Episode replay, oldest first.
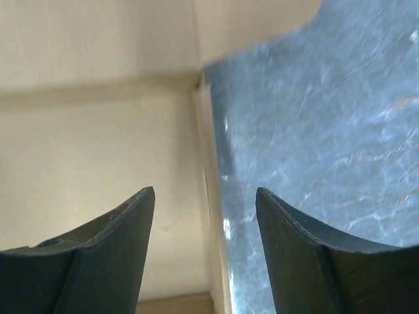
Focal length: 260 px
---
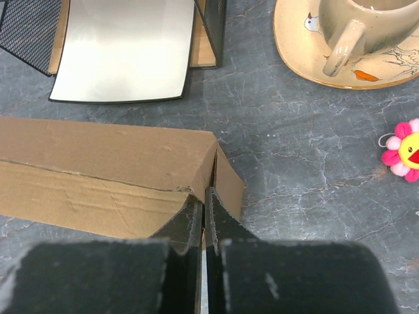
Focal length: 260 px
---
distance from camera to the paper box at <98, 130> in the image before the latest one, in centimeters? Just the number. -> 18.9
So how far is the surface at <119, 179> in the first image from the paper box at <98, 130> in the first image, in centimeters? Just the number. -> 4.1
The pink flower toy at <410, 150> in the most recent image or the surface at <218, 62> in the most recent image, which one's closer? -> pink flower toy at <410, 150> in the most recent image
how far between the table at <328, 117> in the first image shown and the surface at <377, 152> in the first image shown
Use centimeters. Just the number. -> 5.7
